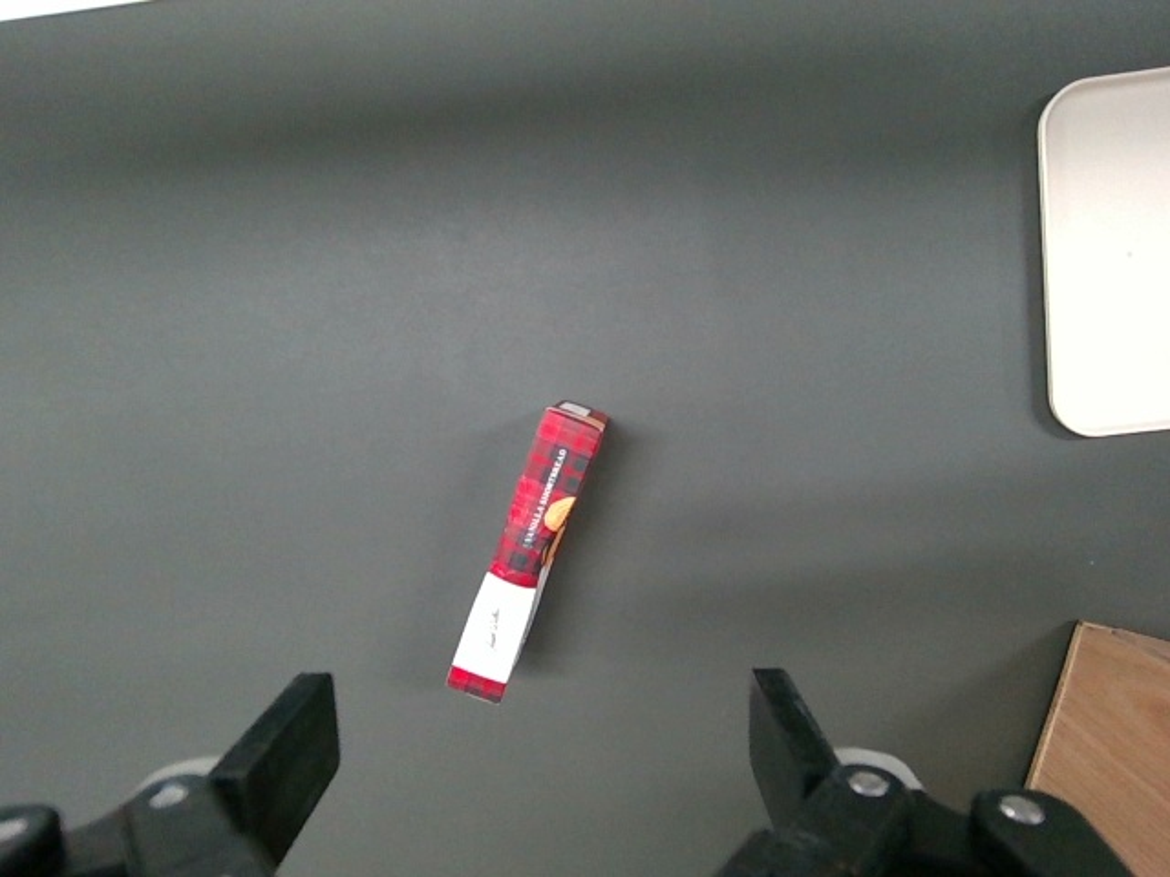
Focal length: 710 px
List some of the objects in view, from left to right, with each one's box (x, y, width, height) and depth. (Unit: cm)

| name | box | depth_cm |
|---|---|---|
| red and white box | [448, 402, 161, 301] | 47.8 |
| white plastic tray | [1038, 68, 132, 369] | 52.2 |

